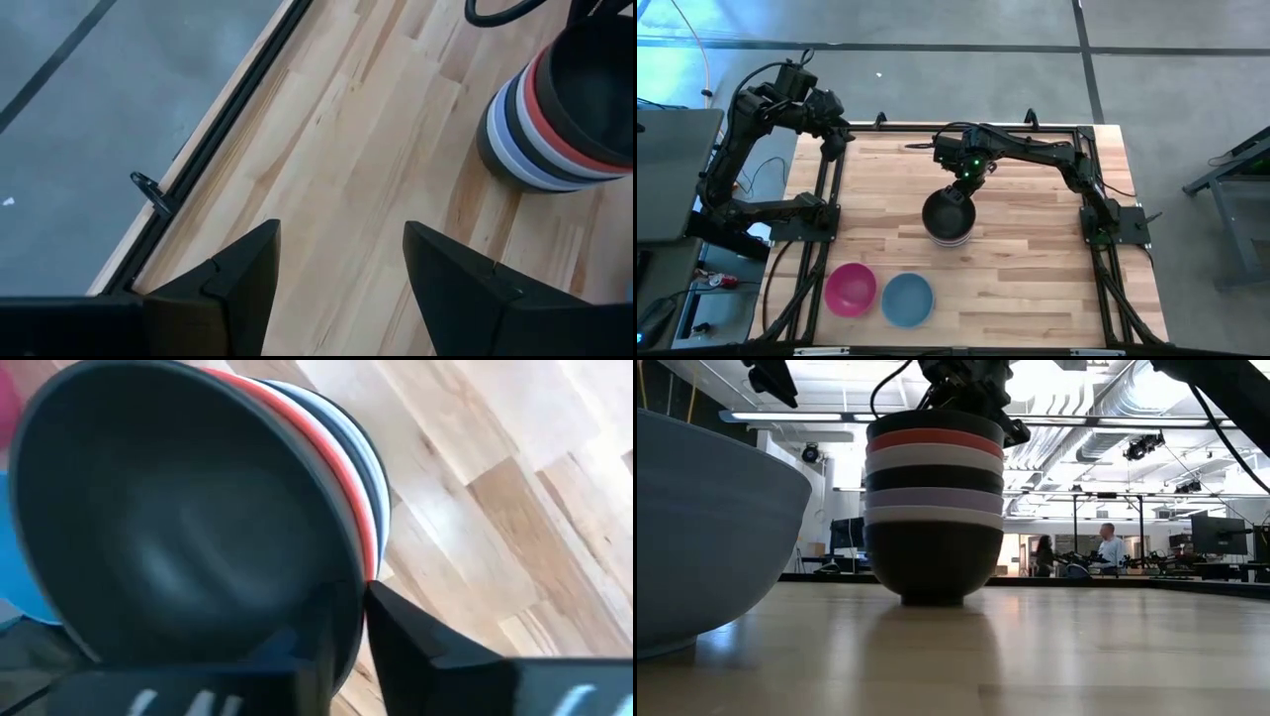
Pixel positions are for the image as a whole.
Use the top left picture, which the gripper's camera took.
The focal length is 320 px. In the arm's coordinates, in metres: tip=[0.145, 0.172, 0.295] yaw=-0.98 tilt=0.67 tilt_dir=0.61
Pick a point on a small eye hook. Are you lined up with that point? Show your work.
Small eye hook: at (148, 188)
Spot straight below the gripper: (331, 274)
Error right in the image ≈ -0.228 m
Error up in the image ≈ 0.101 m
Image right, in the arm's axes = (cos(yaw), sin(yaw)) = (cos(-0.98), sin(-0.98)) = (0.557, -0.830)
Image up, in the arm's axes = (-sin(yaw), cos(yaw)) = (0.830, 0.557)
Move = error right × image right + error up × image up = -0.228 × (0.557, -0.830) + 0.101 × (0.830, 0.557) = (-0.043, 0.245) m
Goal = tip + move = (0.145, 0.172) + (-0.043, 0.245) = (0.102, 0.417) m
Length of the move = √((-0.043)² + 0.245²) = 0.249 m
Lined up (within 0.02 m)? 0.249 ≥ 0.02, so no
